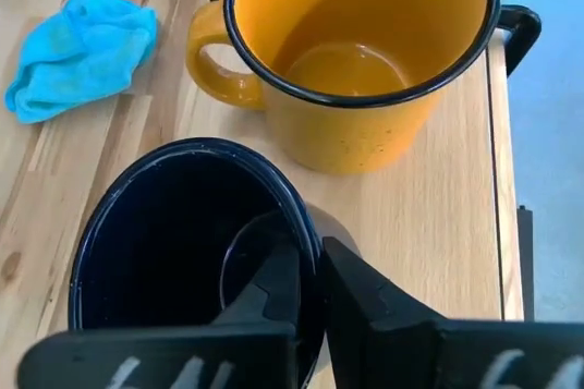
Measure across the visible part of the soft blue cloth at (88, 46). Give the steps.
Real span ~ 17.1 cm
Edges: (16, 74), (154, 21)
Apparent span = sqrt((154 - 16)**2 + (74 - 21)**2) = 148 px
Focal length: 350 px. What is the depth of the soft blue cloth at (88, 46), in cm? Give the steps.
Depth = focal length * real span / apparent span = 350 * 17.1 / 148 = 40.4 cm
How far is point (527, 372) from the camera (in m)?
0.036
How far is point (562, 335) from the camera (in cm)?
3.5
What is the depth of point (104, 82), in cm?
41.0
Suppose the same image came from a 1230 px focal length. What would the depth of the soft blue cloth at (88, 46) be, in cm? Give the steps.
Depth = focal length * real span / apparent span = 1230 * 17.1 / 148 = 142.1 cm
